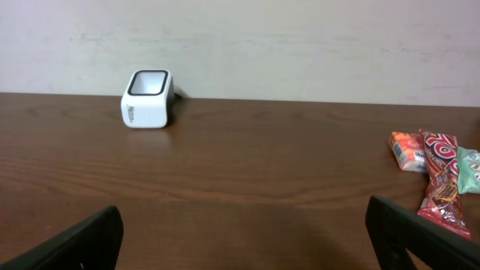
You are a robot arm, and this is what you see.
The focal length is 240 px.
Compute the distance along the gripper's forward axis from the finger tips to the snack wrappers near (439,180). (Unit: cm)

20.1

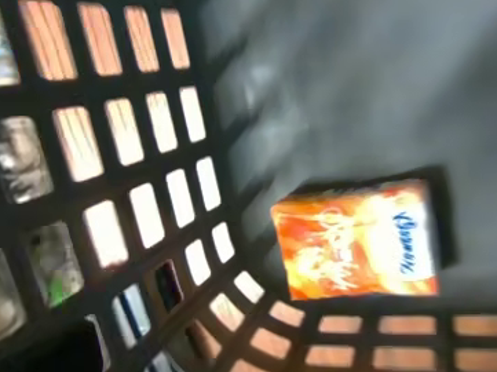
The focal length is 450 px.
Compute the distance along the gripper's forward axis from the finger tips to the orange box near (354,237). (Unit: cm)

10.7

